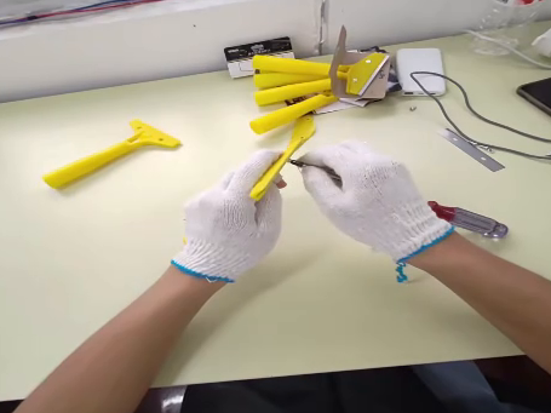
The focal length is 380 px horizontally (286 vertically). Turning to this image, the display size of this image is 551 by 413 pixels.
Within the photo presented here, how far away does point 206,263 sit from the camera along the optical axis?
346 mm

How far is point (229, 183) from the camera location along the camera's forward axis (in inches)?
12.93

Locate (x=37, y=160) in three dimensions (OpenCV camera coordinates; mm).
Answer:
(-374, -98, 576)

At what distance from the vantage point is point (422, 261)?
32.4 cm

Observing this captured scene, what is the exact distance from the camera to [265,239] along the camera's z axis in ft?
1.13

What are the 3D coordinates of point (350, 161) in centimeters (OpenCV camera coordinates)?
(6.1, -5.1, 31.5)

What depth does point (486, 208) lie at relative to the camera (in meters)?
0.44

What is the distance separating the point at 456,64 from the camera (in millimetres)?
578

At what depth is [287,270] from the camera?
409 millimetres

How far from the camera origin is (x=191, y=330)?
15.27 inches

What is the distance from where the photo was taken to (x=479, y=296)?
320 mm

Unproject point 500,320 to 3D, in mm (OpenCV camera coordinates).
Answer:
(173, 113, 325)
